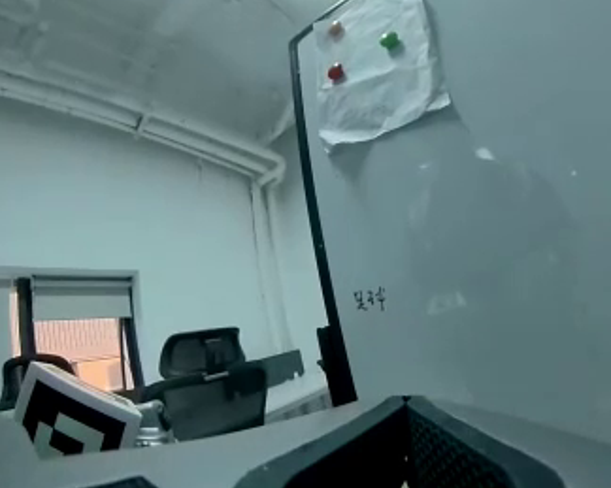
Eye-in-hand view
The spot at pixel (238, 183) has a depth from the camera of 2.93 m.
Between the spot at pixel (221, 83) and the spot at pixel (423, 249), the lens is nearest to the spot at pixel (423, 249).
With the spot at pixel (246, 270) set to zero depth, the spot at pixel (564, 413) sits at -2.50 m.
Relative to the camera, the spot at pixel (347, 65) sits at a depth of 0.42 m.
